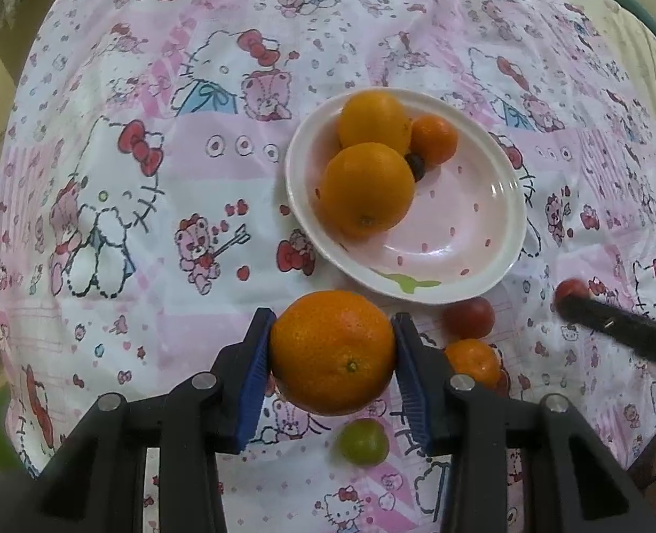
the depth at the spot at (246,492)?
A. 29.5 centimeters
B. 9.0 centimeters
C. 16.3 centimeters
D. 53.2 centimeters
C. 16.3 centimeters
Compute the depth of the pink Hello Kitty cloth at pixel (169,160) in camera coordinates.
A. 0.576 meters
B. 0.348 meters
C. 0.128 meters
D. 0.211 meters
D. 0.211 meters
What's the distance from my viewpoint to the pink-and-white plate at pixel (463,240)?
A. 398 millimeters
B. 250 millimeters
B. 250 millimeters
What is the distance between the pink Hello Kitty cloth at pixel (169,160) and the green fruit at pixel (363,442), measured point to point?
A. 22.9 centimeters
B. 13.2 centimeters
A. 22.9 centimeters
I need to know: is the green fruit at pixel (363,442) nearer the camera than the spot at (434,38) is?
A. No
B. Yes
B. Yes
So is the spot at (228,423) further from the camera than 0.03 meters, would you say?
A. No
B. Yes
B. Yes
